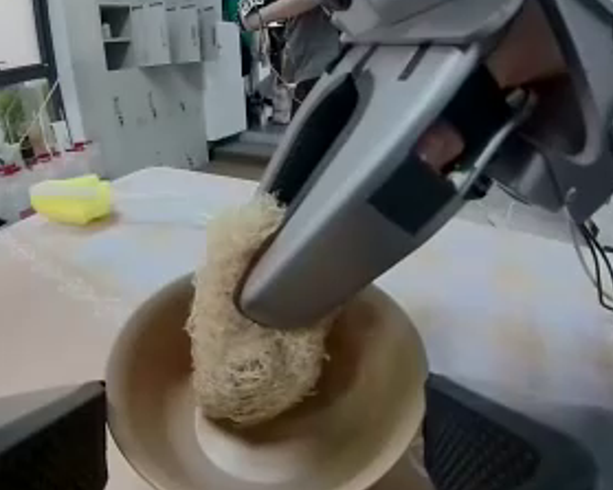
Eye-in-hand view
depth to the spot at (x=143, y=150): 210.8 centimetres
scrubber in view: yes
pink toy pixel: not in frame
